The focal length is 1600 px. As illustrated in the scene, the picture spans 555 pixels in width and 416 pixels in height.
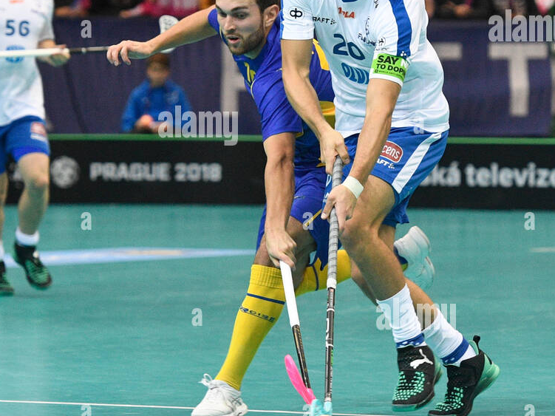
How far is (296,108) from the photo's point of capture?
5.93 meters

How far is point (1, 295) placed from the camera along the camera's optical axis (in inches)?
391

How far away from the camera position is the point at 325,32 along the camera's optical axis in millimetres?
6124

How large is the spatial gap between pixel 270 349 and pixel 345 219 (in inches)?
88.8

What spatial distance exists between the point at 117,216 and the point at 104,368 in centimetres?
775

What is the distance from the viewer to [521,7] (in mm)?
16166

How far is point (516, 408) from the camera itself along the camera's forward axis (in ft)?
20.9

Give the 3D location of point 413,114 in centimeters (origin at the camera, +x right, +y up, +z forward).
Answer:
(53, 36, 628)

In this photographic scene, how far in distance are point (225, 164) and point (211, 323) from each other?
7.42m

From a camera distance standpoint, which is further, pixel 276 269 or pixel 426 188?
pixel 426 188

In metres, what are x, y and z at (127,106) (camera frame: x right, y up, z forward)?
(-1.50, 1.01, 15.95)

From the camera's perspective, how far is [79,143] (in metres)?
16.1

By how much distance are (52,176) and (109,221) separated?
1705 millimetres

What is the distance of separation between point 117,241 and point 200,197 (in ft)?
10.9

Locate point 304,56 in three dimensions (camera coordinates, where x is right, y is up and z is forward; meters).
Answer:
(0.10, 0.56, 5.97)

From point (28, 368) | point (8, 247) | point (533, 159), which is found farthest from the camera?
point (533, 159)

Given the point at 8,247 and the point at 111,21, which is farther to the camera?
the point at 111,21

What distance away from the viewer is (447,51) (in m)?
16.1

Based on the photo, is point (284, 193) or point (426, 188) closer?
point (284, 193)

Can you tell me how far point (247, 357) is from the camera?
20.4 ft

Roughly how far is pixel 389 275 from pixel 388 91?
0.74 m

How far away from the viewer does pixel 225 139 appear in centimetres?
1611

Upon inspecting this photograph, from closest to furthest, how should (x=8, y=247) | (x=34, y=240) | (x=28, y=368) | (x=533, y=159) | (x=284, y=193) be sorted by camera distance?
(x=284, y=193), (x=28, y=368), (x=34, y=240), (x=8, y=247), (x=533, y=159)
